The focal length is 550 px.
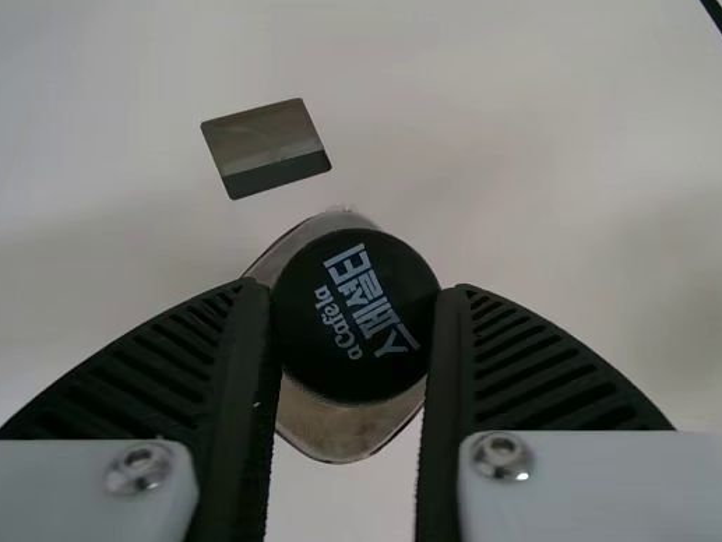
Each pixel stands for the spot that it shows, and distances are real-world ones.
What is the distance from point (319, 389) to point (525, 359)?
47mm

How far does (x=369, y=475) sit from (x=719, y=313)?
25.0 centimetres

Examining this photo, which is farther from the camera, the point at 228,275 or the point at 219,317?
the point at 228,275

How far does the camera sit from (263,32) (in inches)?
13.20

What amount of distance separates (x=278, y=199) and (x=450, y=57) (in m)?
0.156

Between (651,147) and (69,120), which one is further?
(651,147)

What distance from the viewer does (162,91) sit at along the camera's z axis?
312mm

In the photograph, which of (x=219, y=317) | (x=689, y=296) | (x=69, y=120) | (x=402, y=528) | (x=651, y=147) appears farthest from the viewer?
(x=651, y=147)

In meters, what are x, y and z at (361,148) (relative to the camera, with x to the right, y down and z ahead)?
(0.000, -0.073, 0.325)

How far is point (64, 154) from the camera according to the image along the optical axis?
29.1cm

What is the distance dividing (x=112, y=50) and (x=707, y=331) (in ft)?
1.310

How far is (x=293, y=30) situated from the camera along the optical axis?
0.340m

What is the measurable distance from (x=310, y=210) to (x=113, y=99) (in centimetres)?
12.5

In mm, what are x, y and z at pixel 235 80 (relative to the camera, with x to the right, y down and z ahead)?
(-74, -113, 322)

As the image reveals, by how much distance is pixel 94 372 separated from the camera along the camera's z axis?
0.093 meters

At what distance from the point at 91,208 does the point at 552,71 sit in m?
0.306

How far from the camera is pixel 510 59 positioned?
0.366 metres

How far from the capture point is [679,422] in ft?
1.030

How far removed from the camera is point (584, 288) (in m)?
0.327

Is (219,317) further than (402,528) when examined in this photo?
No

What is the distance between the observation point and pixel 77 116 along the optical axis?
0.298m

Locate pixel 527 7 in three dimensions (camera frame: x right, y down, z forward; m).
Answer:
(0.122, -0.193, 0.383)

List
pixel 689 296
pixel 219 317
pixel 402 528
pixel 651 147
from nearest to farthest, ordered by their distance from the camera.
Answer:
pixel 219 317
pixel 402 528
pixel 689 296
pixel 651 147
